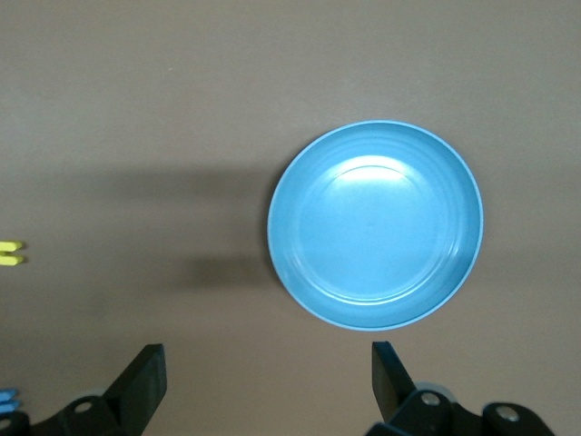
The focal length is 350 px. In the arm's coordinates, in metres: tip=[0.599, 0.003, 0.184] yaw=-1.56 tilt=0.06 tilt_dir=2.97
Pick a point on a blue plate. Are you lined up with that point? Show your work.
Blue plate: pixel (376, 220)
Spot straight below the gripper: (281, 250)
Offset right in the image ≈ 0.092 m
Offset up in the image ≈ 0.026 m
Image right, in the arm's axes = (cos(yaw), sin(yaw)) = (cos(-1.56), sin(-1.56)) = (0.011, -1.000)
Image up, in the arm's axes = (-sin(yaw), cos(yaw)) = (1.000, 0.011)
Move = offset right · image right + offset up · image up = 0.092 · (0.011, -1.000) + 0.026 · (1.000, 0.011) = (0.027, -0.092) m
New position = tip + move = (0.599, 0.003) + (0.027, -0.092) = (0.626, -0.089) m
Distance to move = √(0.027² + (-0.092)²) = 0.096 m
Lined up (within 0.02 m)? 0.096 ≥ 0.02, so no
